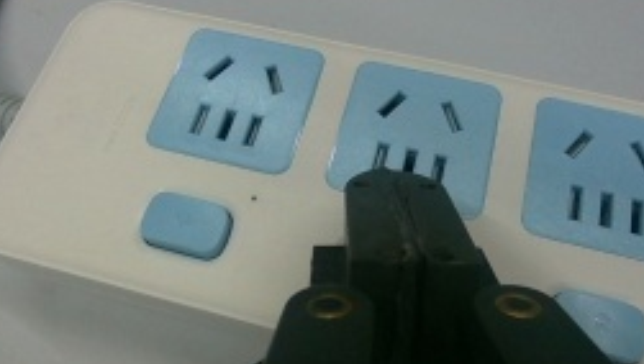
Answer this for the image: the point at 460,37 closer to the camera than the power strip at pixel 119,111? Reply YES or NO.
NO

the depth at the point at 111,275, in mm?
115 mm

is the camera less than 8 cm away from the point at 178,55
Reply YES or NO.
NO

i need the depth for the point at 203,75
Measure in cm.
13.4 cm

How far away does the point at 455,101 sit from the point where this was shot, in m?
0.127 m

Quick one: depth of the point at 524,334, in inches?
2.5 in

